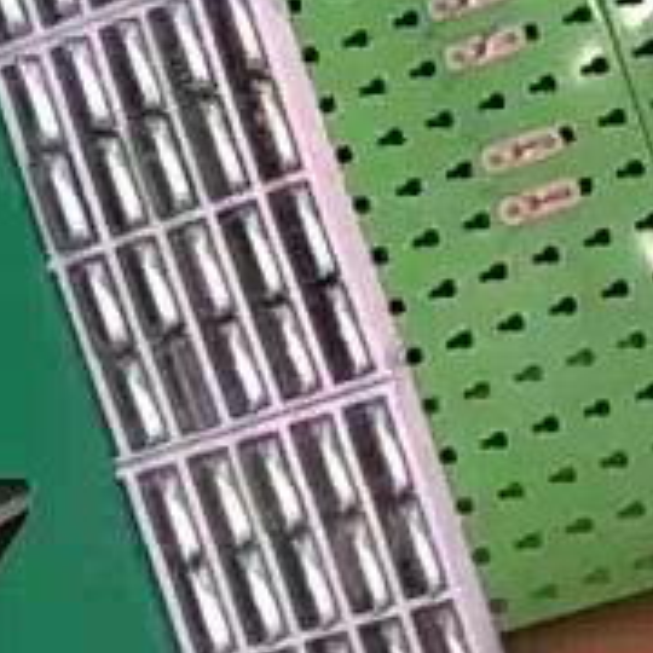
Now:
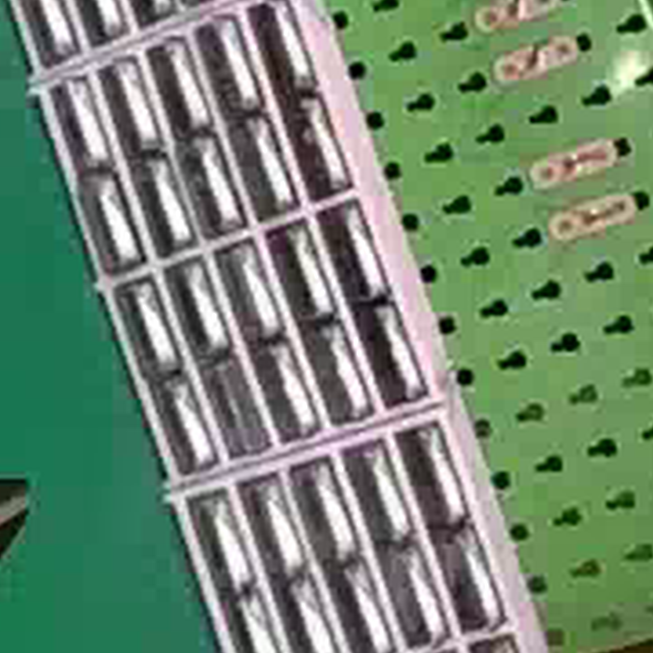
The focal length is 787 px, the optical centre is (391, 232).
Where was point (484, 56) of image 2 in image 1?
[434, 42]
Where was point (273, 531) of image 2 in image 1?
[222, 503]
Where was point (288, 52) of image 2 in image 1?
[240, 34]
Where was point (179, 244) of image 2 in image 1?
[131, 224]
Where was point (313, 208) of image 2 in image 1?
[265, 189]
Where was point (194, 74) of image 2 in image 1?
[146, 55]
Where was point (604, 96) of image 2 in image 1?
[549, 84]
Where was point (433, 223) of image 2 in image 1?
[384, 205]
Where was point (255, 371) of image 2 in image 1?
[207, 349]
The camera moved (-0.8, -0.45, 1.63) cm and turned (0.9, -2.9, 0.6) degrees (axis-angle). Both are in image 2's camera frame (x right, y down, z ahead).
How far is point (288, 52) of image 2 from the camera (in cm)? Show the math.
Same point in image 1: (240, 34)
Lens distortion: small
With the camera's turn undone = (240, 34) rotated by (-0.9, 2.9, -0.6) degrees = (279, 50)
Disparity in x = 279 - 288 = -9 px, too small to triangulate
Depth ≈ 57.5 cm
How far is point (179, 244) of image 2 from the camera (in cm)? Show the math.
Same point in image 1: (131, 224)
Lens distortion: small
With the camera's turn undone = (131, 224) rotated by (-0.9, 2.9, -0.6) degrees = (174, 239)
Disparity in x = 174 - 179 = -5 px, too small to triangulate
Depth ≈ 58.9 cm
